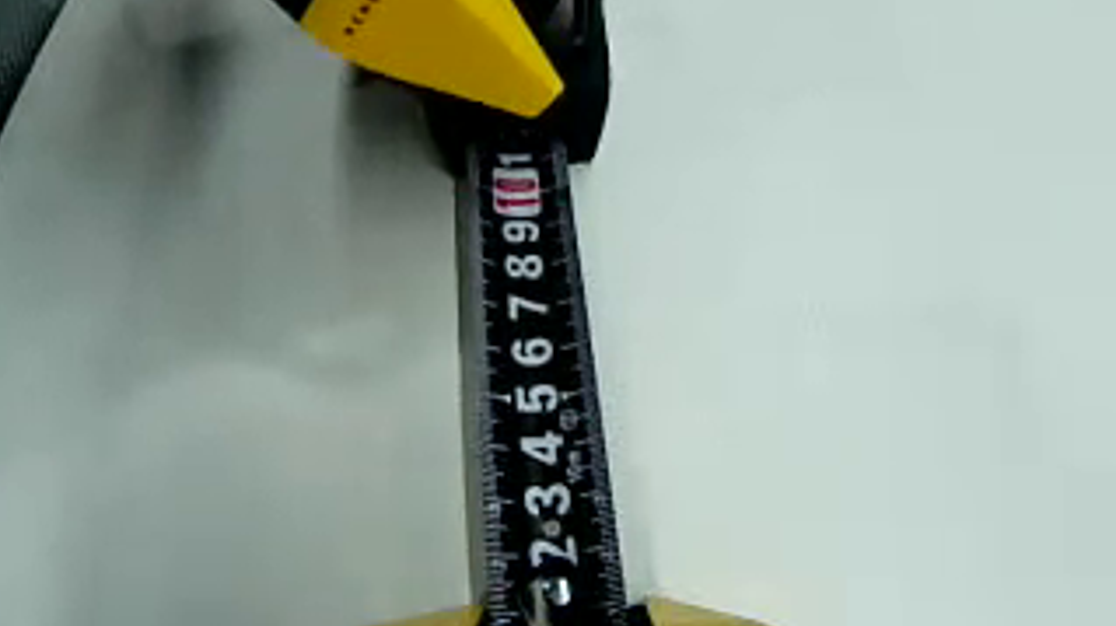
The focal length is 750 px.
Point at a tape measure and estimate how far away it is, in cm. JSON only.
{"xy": [554, 589], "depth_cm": 11.5}
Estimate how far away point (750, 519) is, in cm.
13.2
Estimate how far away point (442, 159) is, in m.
0.181
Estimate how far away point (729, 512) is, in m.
0.133
